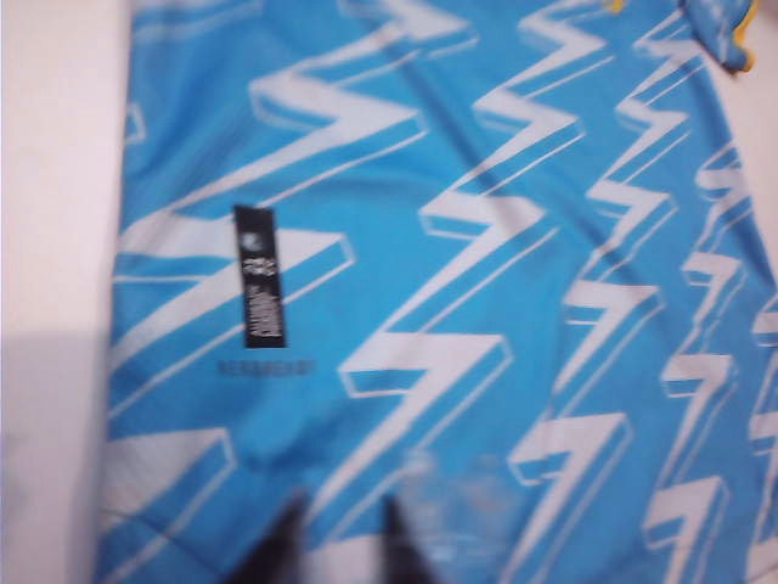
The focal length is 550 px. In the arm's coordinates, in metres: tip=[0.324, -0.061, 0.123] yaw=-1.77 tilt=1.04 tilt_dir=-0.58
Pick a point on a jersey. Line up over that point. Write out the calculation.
Jersey: pixel (462, 305)
Spot straight below the gripper: (200, 522)
Gap right in the image ≈ 0.099 m
Gap up in the image ≈ 0.095 m
Image right, in the arm's axes = (cos(yaw), sin(yaw)) = (cos(-1.77), sin(-1.77)) = (-0.198, -0.980)
Image up, in the arm's axes = (-sin(yaw), cos(yaw)) = (0.980, -0.198)
Move = gap right × image right + gap up × image up = 0.099 × (-0.198, -0.980) + 0.095 × (0.980, -0.198) = (0.073, -0.116) m
Goal = tip + move = (0.324, -0.061) + (0.073, -0.116) = (0.397, -0.177) m
Distance to move = √(0.073² + (-0.116)²) = 0.137 m
Already lined up (within 0.02 m)? 0.137 ≥ 0.02, so no
